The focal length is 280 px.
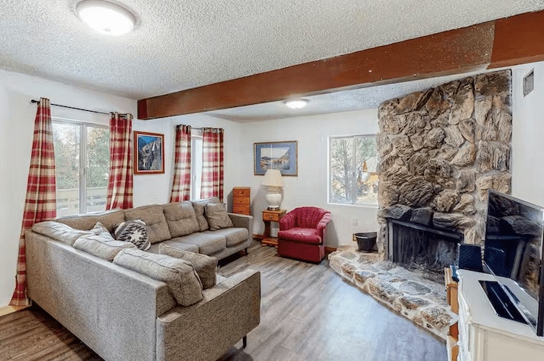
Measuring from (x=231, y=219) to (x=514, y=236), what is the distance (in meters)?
3.70

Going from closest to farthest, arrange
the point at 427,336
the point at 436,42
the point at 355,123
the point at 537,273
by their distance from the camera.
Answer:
the point at 537,273, the point at 436,42, the point at 427,336, the point at 355,123

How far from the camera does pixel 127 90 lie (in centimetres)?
329

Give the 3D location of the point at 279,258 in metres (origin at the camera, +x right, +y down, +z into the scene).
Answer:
(0.09, 1.23, 4.56)

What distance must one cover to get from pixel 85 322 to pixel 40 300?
2.97 ft

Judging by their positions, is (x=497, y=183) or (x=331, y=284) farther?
(x=331, y=284)

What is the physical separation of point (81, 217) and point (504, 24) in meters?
3.95

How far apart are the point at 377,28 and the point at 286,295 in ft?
8.85

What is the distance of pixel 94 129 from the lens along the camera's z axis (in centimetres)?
336

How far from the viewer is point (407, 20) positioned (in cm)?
184

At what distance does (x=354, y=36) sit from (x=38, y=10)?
6.58 ft

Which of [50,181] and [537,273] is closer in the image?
[537,273]

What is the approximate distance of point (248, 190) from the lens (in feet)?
18.1

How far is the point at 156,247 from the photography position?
3.43 meters

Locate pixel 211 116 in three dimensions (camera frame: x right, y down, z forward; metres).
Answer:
(-1.13, -1.16, 5.09)

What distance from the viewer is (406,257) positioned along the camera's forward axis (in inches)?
154

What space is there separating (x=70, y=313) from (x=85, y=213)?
1455mm

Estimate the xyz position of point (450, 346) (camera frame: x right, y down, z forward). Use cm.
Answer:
(128, 120, 221)

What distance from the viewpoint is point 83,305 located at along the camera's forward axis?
6.59ft

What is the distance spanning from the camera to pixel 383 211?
4.09m

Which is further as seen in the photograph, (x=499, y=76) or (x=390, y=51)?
(x=499, y=76)

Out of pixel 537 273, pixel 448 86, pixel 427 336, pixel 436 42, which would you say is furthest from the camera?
pixel 448 86

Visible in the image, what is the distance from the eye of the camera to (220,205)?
4659 millimetres
